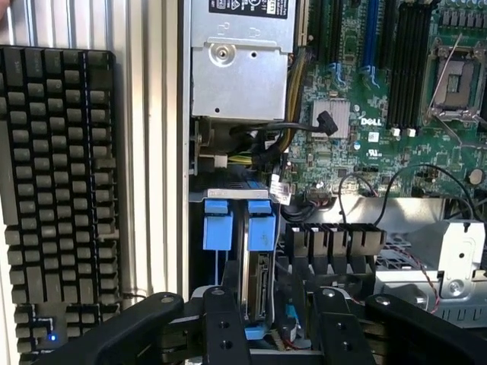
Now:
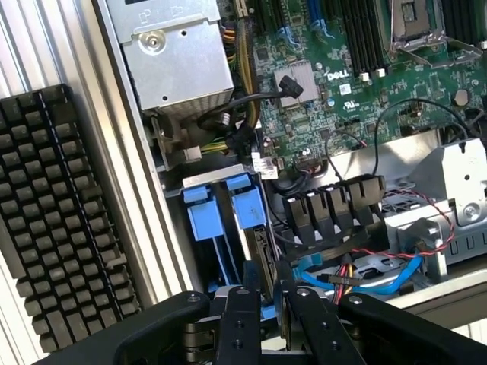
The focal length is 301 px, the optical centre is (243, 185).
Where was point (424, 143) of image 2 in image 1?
[428, 208]
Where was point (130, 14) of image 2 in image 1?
[210, 23]
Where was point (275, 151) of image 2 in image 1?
[291, 176]
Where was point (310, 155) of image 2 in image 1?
[322, 189]
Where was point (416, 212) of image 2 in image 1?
[406, 274]
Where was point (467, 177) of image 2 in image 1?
[461, 255]
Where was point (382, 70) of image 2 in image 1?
[413, 130]
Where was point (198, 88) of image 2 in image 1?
[251, 110]
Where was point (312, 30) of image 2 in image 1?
[360, 72]
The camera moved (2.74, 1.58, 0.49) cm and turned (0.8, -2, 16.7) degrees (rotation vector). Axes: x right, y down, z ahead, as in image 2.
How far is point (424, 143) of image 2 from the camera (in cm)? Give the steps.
Match in image 1: (428, 208)
Lens distortion: small
Without the rotation = (428, 208) rotated by (-0.8, 2, -16.7) degrees = (442, 156)
Disparity in x = 442 - 424 = 18 px
Pixels from centre = 442 - 243 = 199 px
Depth = (focal length · move right - pixels from centre · move ahead) / disparity = (301 · 2.74 - 199 · 0.49) / 18 = (824.74 - 97.51) / 18 = 727.23 / 18 = 40.4 cm
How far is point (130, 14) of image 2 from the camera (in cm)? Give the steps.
Match in image 1: (210, 23)
Lens distortion: small
Without the rotation = (210, 23) rotated by (-0.8, 2, -16.7) degrees = (177, 44)
Disparity in x = 177 - 130 = 47 px
Pixels from centre = 177 - 243 = -66 px
Depth = (focal length · move right - pixels from centre · move ahead) / disparity = (301 · 2.74 - (-66) · 0.49) / 47 = (824.74 - (-32.34)) / 47 = 857.08 / 47 = 18.2 cm
